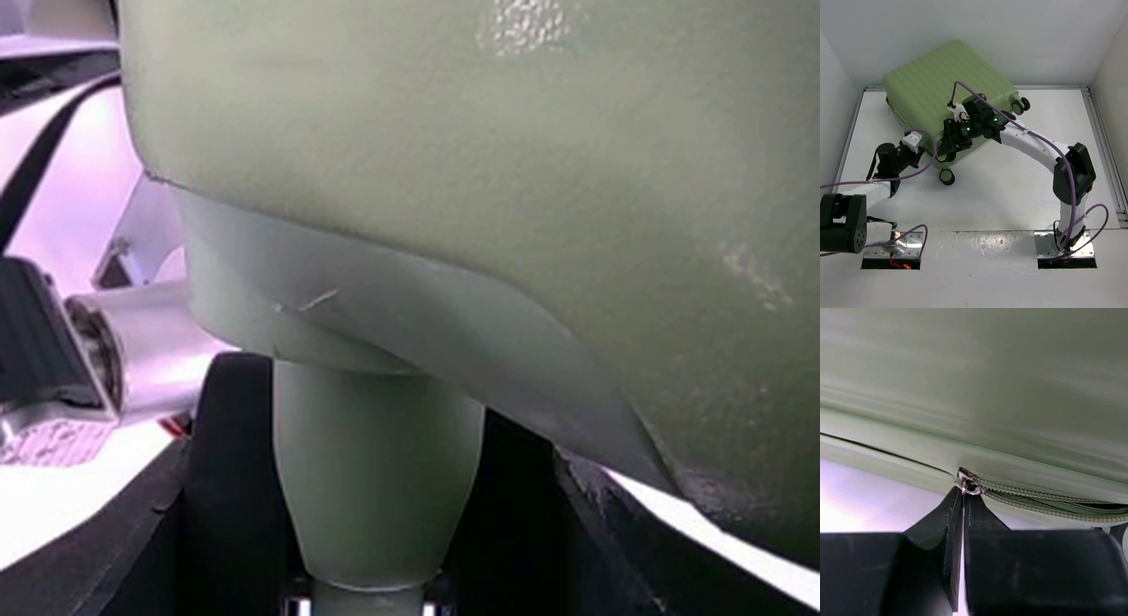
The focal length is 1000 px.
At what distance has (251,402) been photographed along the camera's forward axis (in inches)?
4.79

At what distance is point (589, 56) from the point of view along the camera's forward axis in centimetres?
6.4

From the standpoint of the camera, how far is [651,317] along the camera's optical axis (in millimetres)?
68

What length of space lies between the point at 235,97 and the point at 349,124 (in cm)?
1.1

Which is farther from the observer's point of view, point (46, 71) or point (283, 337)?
point (46, 71)

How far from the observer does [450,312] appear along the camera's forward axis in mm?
79

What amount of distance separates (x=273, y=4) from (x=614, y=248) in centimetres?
3.2

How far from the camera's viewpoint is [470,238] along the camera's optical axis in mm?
73

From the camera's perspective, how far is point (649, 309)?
0.224ft

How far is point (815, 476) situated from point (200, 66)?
0.184ft

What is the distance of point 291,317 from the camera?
95 mm

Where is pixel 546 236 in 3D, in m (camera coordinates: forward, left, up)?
(0.070, -0.010, 0.005)

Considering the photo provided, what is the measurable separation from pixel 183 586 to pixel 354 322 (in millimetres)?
43

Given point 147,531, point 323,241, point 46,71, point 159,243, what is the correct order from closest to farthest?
1. point 323,241
2. point 147,531
3. point 46,71
4. point 159,243

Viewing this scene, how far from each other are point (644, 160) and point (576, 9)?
0.01 meters

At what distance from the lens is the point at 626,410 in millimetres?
74

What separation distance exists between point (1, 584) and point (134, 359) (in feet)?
1.21

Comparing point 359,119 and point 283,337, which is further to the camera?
point 283,337

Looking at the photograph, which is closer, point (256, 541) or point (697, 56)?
point (697, 56)

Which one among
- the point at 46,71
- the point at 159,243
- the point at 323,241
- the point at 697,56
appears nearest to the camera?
the point at 697,56

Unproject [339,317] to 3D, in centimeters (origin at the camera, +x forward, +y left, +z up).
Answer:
(9.0, 0.6, -0.1)

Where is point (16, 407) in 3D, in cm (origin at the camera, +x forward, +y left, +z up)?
(38.3, 15.3, -3.9)

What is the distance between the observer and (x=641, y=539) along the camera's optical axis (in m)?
0.10
